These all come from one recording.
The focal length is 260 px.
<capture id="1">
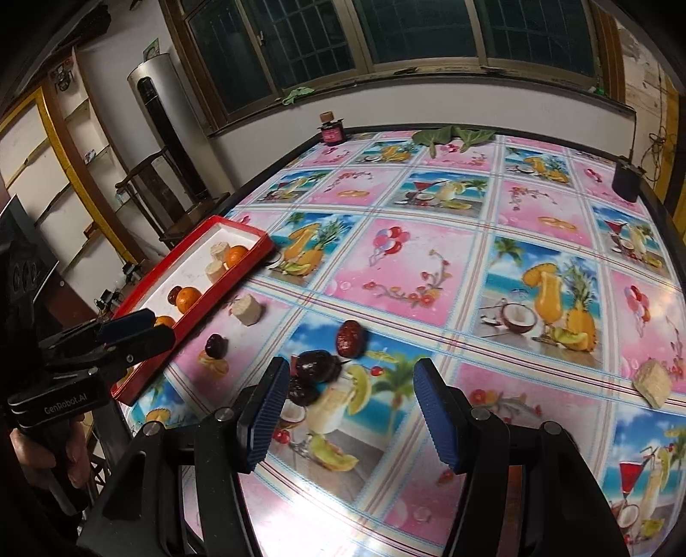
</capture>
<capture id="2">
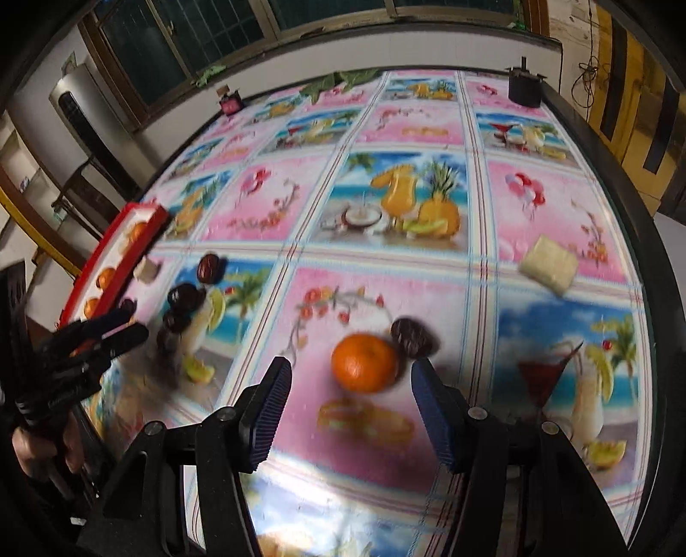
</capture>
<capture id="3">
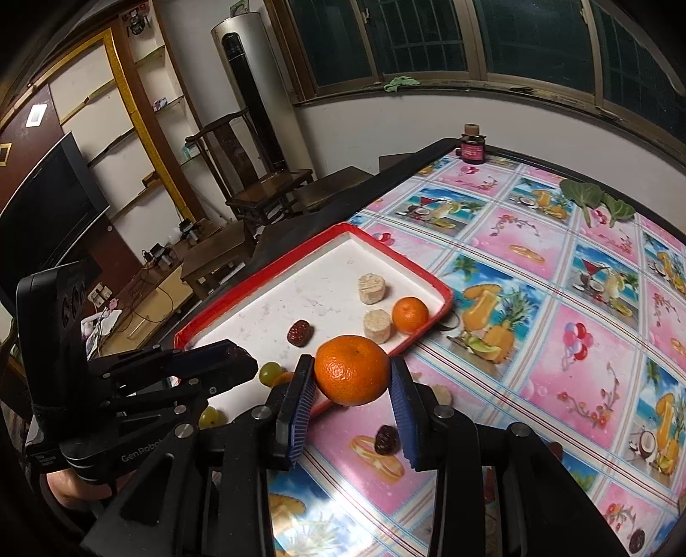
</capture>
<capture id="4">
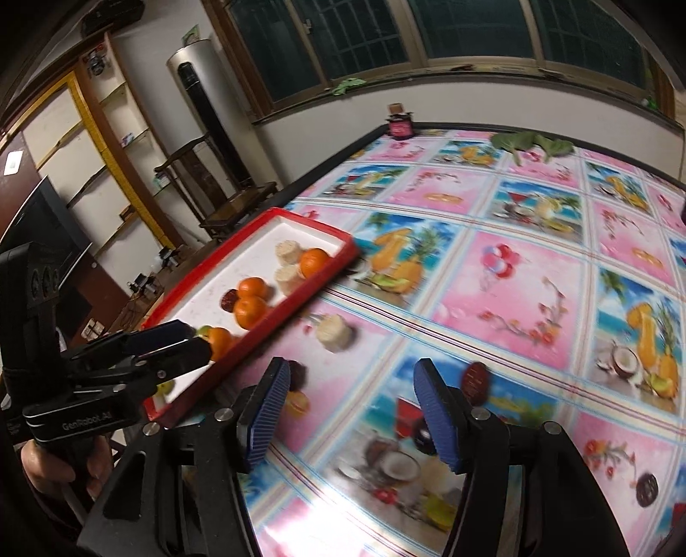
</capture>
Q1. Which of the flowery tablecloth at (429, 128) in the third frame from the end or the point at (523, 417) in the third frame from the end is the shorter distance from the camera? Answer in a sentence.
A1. Pretty sure it's the point at (523, 417) in the third frame from the end.

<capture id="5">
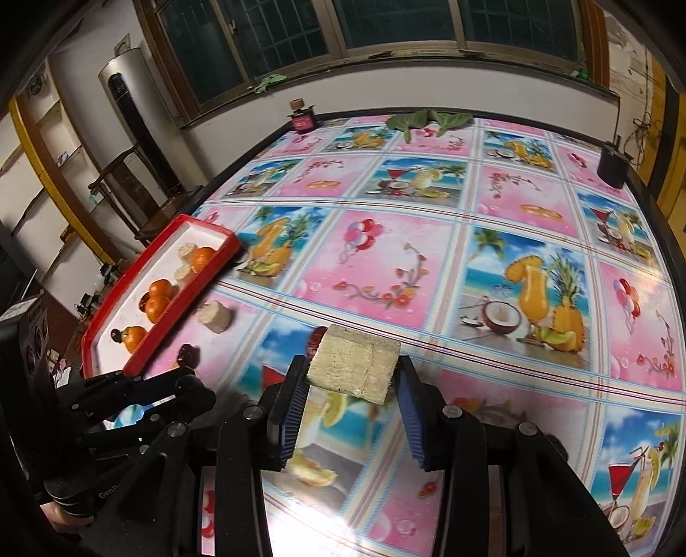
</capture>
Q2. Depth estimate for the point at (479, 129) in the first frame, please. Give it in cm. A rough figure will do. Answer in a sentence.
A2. The camera is 47 centimeters from the point at (479, 129) in the first frame.

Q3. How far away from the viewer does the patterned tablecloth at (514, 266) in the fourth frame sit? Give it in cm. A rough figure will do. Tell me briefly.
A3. Its depth is about 22 centimeters.

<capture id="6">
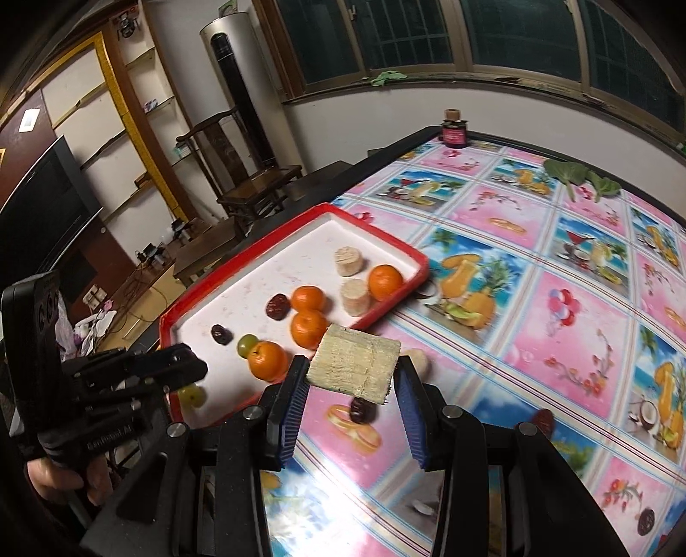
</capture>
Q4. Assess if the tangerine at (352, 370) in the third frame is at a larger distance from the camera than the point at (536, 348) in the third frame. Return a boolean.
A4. False

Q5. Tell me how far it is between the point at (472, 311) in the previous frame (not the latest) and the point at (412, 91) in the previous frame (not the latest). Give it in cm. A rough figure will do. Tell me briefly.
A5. It's about 124 centimeters.

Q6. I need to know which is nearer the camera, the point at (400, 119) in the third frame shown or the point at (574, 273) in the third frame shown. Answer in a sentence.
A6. The point at (574, 273) in the third frame shown is in front.

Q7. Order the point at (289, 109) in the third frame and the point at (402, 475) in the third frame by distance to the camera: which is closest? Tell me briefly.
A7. The point at (402, 475) in the third frame, I think.

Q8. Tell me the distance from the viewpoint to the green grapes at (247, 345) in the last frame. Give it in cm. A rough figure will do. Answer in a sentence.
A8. The green grapes at (247, 345) in the last frame sits about 24 centimeters away.

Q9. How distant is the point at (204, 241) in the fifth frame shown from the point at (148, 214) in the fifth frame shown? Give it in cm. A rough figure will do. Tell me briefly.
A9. Looks like 155 centimeters.

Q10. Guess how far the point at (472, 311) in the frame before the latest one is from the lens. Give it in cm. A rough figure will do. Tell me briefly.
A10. Somewhere near 19 centimeters.

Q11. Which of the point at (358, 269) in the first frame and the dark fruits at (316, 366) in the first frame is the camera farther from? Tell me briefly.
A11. The point at (358, 269) in the first frame.

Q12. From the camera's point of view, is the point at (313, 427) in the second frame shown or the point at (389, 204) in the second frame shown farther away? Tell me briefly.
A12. The point at (389, 204) in the second frame shown.

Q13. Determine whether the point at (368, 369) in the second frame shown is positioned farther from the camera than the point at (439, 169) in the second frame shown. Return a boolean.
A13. False

